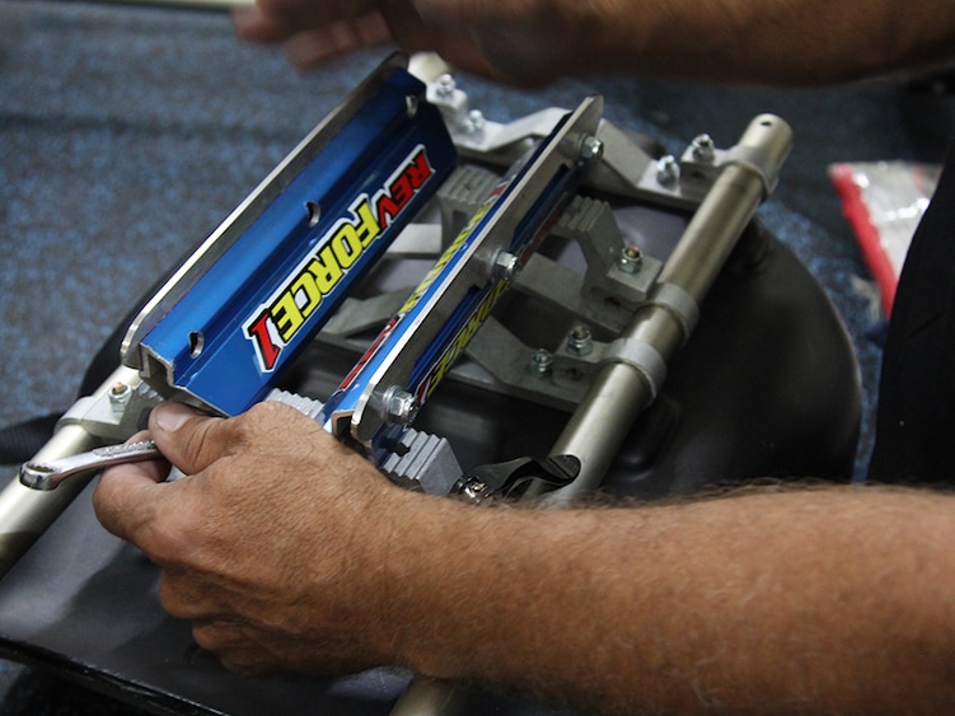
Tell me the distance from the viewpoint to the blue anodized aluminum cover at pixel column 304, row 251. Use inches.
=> 31.9 inches.
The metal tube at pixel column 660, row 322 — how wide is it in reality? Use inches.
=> 1.0 inches.
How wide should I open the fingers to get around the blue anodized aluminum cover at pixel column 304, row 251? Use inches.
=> 2.4 inches.
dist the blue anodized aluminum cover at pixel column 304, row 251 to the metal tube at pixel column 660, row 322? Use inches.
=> 8.2 inches.
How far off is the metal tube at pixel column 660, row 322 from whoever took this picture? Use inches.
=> 34.4 inches.
